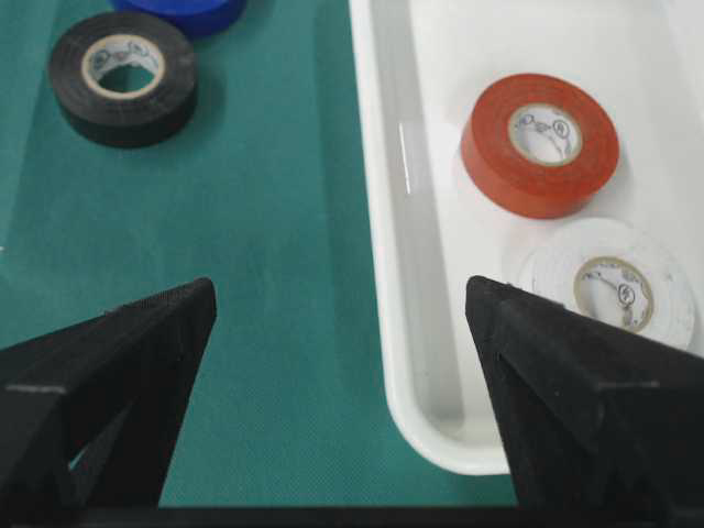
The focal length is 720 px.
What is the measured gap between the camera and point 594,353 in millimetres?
102

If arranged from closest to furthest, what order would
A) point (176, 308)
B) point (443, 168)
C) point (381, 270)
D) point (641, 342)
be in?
1. point (641, 342)
2. point (176, 308)
3. point (381, 270)
4. point (443, 168)

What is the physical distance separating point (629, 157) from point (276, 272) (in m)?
0.193

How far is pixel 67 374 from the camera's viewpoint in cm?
9.5

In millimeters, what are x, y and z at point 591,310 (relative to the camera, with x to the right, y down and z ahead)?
(108, 16, 318)

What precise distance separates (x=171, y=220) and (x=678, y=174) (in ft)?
0.835

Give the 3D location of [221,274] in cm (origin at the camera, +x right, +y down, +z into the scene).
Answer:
(-5.5, 0.0, 30.6)

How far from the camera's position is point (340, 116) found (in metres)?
0.350

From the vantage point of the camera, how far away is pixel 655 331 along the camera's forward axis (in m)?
0.306

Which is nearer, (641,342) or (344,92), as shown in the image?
(641,342)

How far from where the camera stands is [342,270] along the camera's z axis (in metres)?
0.316

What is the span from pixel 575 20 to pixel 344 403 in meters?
0.260

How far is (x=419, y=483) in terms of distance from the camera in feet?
0.925

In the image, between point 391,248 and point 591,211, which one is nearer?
point 391,248

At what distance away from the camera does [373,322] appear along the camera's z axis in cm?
30.7

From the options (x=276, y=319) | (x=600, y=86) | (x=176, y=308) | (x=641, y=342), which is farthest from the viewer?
(x=600, y=86)

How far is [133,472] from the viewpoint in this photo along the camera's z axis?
0.119 m

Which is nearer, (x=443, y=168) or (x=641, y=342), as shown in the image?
(x=641, y=342)

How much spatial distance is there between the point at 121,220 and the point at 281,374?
9.7cm

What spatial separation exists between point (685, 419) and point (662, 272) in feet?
0.847

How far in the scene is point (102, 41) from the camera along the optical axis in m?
0.327

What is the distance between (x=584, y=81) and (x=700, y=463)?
342mm

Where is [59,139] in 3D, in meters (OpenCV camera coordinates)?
(-0.130, -0.061, 0.322)
